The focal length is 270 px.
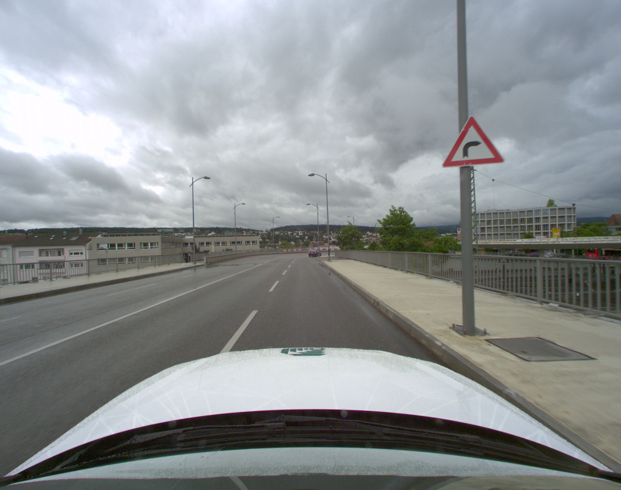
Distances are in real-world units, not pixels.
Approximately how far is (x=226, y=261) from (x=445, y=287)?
28.6m

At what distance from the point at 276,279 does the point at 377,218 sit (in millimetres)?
20300

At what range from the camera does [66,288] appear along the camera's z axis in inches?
435

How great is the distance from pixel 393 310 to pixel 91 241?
72728 millimetres

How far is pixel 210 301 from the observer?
25.3 ft

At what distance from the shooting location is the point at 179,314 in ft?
20.1

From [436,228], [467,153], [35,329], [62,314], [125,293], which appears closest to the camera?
[467,153]

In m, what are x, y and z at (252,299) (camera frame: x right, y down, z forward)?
(-1.70, 1.57, 7.81)

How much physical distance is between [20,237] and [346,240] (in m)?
74.1

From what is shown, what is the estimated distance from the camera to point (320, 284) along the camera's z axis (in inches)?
425

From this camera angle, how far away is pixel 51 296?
9.51 meters

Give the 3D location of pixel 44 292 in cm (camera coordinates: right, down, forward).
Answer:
(-1038, 183, 1006)

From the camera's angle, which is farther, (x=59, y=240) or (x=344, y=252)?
(x=59, y=240)

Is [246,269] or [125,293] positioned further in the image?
[246,269]

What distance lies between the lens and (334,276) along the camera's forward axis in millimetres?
13998

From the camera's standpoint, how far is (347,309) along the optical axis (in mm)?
6556

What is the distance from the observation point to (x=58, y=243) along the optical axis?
56450 mm

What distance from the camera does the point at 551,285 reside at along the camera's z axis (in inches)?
218

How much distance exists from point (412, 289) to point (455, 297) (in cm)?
143

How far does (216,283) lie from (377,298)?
25.1 ft

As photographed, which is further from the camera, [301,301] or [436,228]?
[436,228]

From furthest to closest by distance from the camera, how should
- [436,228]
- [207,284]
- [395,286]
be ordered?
[436,228] → [207,284] → [395,286]

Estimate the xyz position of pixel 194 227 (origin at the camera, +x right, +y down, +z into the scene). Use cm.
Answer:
(-1164, -173, 2639)
